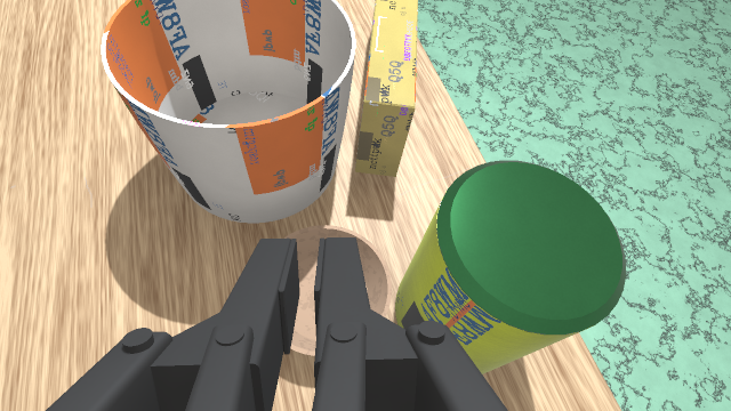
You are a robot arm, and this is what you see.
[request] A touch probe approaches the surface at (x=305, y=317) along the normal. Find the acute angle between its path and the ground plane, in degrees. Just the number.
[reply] 90
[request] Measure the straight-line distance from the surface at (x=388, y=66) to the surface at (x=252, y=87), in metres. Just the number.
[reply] 0.117
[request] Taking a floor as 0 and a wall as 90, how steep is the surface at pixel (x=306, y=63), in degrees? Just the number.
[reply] 86
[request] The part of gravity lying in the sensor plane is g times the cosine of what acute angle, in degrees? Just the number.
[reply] 59
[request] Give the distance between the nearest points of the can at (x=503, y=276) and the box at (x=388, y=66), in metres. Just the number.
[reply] 0.066
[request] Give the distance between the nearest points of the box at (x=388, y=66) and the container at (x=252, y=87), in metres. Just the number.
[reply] 0.008
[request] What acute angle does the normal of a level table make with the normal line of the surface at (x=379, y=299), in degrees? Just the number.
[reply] 63
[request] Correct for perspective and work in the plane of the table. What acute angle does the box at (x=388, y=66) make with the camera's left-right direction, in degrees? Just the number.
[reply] 85
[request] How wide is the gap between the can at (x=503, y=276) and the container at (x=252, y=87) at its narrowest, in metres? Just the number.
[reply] 0.073
